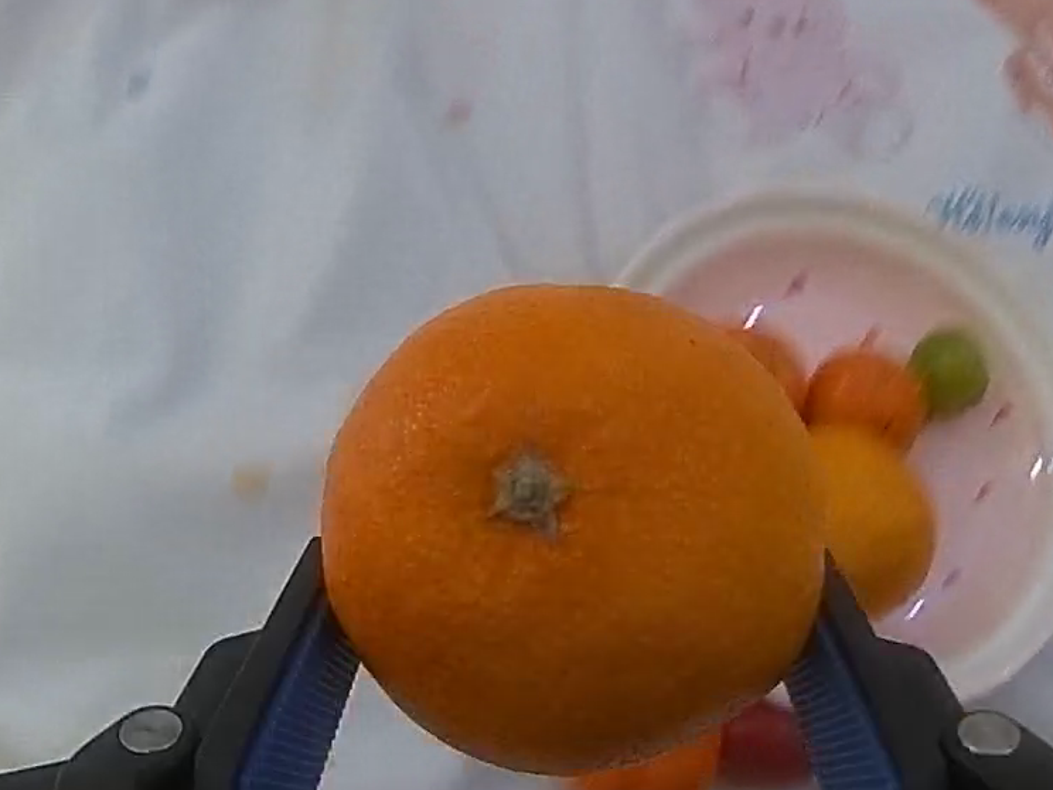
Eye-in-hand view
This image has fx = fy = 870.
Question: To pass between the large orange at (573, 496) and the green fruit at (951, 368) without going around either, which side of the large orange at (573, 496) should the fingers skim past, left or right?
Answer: right

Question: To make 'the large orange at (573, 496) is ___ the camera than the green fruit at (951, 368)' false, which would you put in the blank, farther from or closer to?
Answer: farther from

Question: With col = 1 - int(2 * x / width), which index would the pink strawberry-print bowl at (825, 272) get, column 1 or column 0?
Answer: column 0

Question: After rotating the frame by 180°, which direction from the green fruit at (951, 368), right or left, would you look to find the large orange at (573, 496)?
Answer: right

